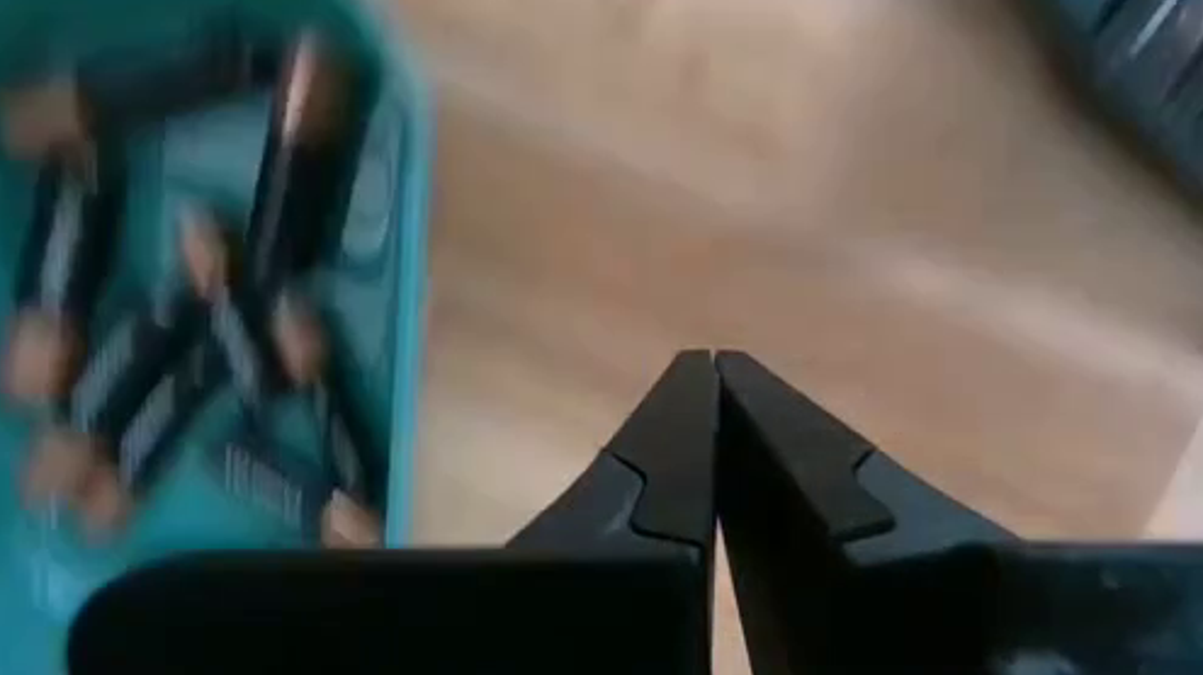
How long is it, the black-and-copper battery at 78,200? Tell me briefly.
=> close to 5.9 cm
